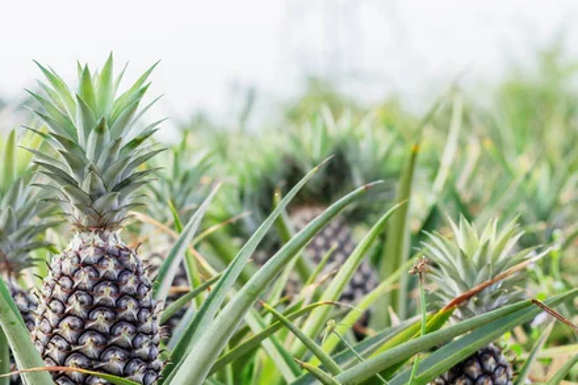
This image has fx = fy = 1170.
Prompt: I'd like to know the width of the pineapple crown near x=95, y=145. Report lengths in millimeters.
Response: I'd estimate 106 millimeters.

